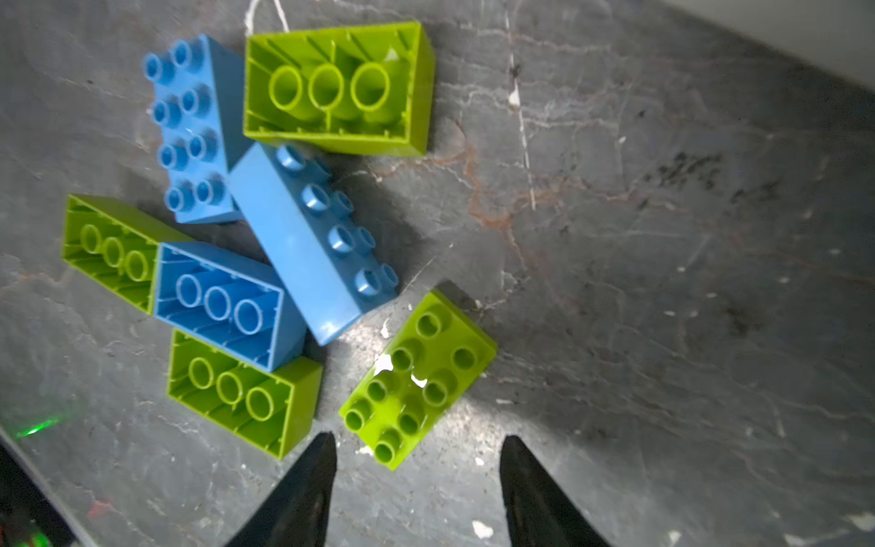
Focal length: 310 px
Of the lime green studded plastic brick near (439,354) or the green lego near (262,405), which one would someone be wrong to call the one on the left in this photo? The lime green studded plastic brick
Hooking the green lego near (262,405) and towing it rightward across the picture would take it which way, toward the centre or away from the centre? Toward the centre
